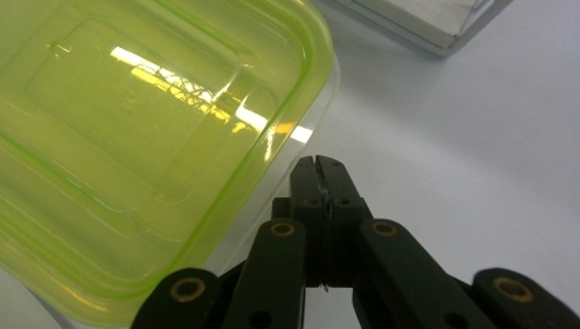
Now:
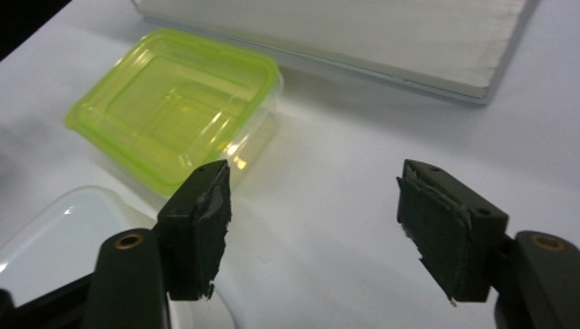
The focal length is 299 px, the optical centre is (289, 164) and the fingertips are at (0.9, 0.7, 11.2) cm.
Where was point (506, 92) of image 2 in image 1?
[471, 43]
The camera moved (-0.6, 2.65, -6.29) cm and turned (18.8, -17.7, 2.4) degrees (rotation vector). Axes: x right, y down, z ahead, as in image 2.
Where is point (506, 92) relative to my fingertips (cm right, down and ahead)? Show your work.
In image 1: (471, 43)
Lens distortion: small
With the camera's turn undone = (471, 43) rotated by (-18.8, 17.7, -2.4) degrees = (600, 119)
Parallax in x = 600 - 506 = 94 px
Pixels from centre = 600 - 289 = 311 px
Depth = (focal length · move right - pixels from centre · move ahead) / parallax = (299 · (-0.6) - 311 · (-6.29)) / 94 = (-179.4 - (-1956.19)) / 94 = 1776.79 / 94 = 18.9 cm
Right of the camera ≈ 13.9 cm
Down from the camera ≈ -4.6 cm
Offset = (right, down, depth) - fingertips = (13.9, -4.6, 18.9) - (0.9, 0.7, 11.2) = (13.0, -5.3, 7.7) cm
Would the fingertips close on that exact spot? no
